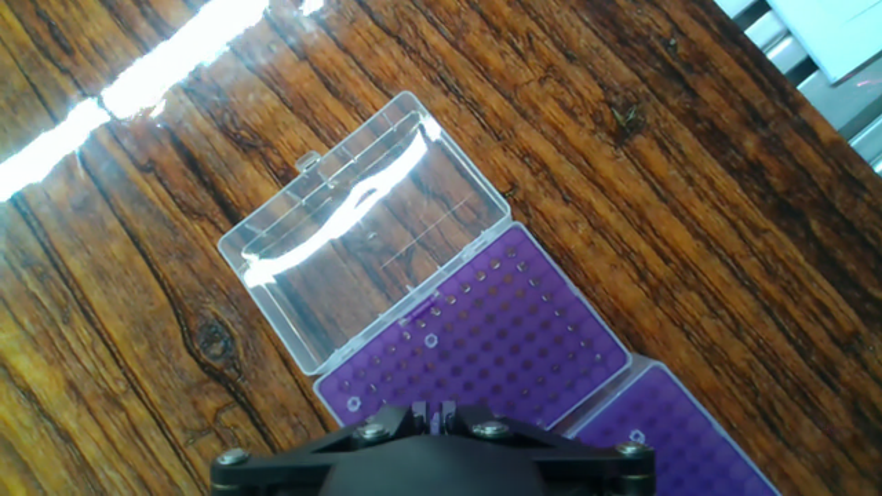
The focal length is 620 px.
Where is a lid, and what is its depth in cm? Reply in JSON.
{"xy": [338, 252], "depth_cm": 33.2}
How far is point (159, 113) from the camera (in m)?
0.344
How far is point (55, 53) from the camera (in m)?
0.350
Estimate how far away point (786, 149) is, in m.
0.324
